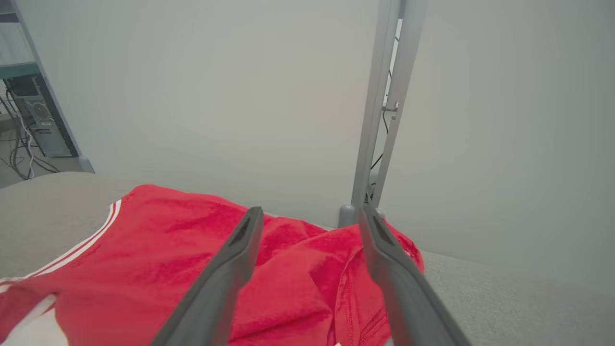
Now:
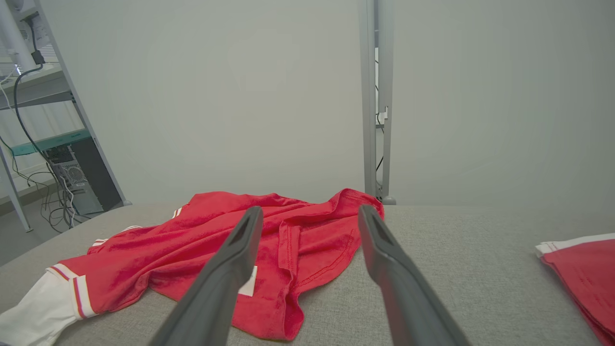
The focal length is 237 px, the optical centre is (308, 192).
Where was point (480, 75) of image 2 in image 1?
[529, 86]
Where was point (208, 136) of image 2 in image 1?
[174, 98]
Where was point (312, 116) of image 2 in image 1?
[302, 97]
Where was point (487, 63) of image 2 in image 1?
[544, 72]
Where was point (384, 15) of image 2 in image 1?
out of view
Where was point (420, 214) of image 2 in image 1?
hidden
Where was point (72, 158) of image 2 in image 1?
[37, 93]
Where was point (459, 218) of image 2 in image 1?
[454, 299]
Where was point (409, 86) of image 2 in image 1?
[432, 82]
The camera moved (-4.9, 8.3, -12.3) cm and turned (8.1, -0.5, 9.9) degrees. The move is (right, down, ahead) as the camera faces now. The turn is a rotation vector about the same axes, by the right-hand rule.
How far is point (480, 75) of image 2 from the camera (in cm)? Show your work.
In image 1: (529, 86)
Lens distortion: too large to triangulate
Estimated depth ≈ 52.5 cm
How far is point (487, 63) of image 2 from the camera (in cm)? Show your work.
In image 1: (544, 72)
Lens distortion: too large to triangulate
Estimated depth ≈ 51.1 cm
